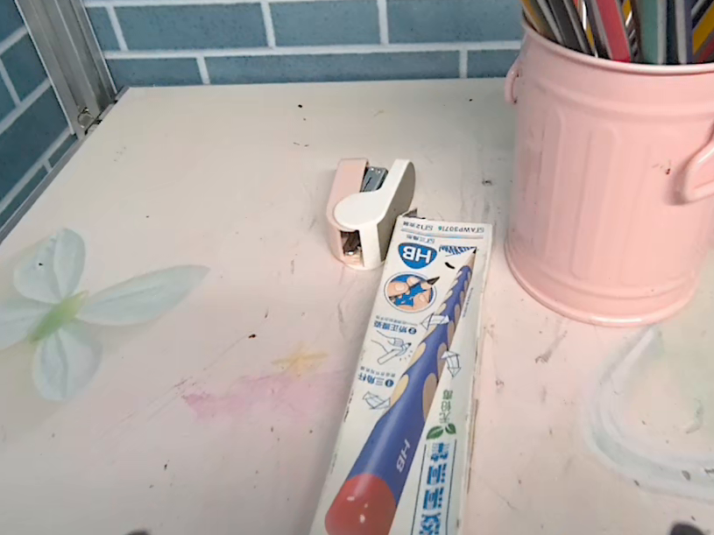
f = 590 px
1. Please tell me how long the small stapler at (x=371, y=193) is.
50 mm end to end.
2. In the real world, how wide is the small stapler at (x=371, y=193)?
Something like 34 mm.
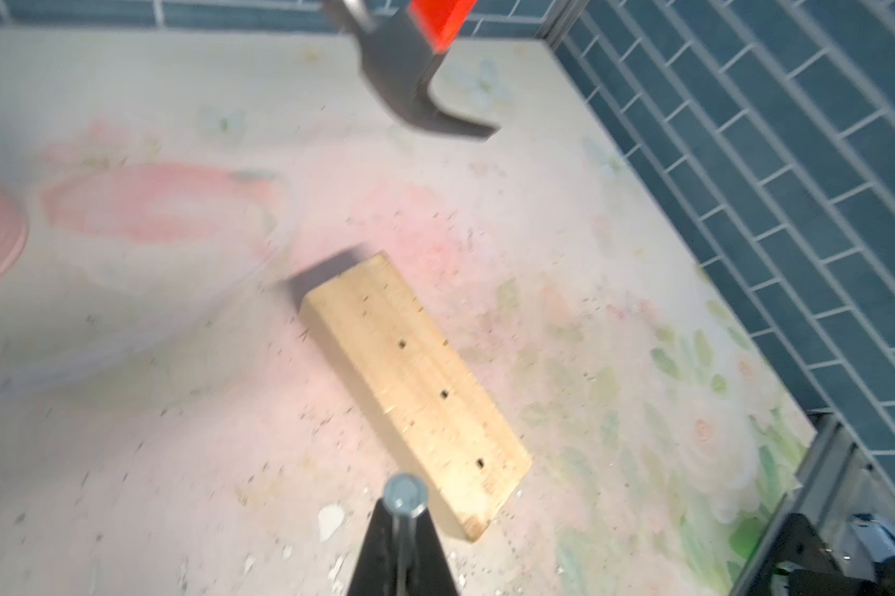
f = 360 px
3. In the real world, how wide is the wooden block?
Something like 83 mm.
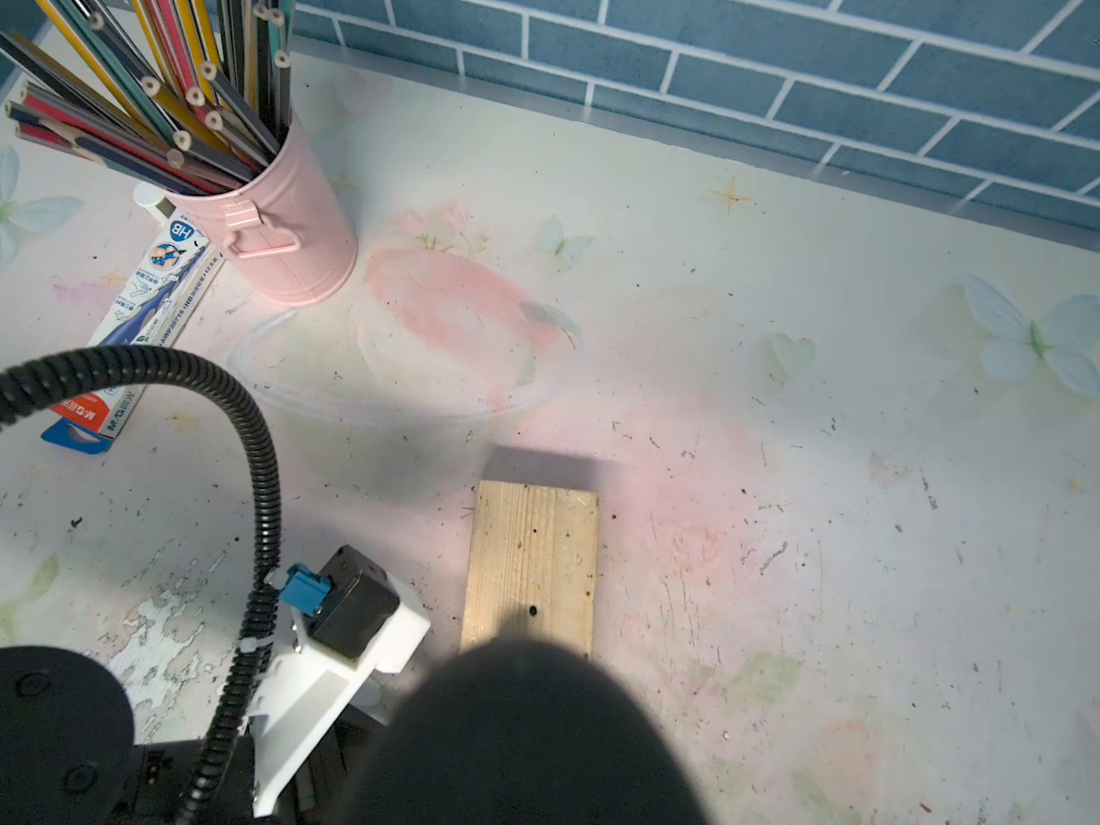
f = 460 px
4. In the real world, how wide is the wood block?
Something like 79 mm.
